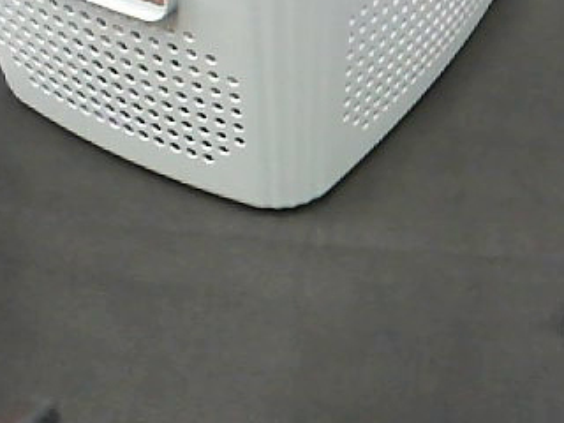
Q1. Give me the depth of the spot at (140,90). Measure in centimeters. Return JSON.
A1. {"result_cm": 46.0}

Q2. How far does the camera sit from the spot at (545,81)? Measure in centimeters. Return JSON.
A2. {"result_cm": 57.6}

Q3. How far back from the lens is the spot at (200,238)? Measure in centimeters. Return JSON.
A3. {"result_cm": 48.6}

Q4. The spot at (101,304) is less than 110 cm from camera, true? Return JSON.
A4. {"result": true}

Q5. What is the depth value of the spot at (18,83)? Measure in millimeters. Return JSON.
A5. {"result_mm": 535}

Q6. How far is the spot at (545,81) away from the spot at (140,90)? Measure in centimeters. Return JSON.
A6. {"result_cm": 27.6}

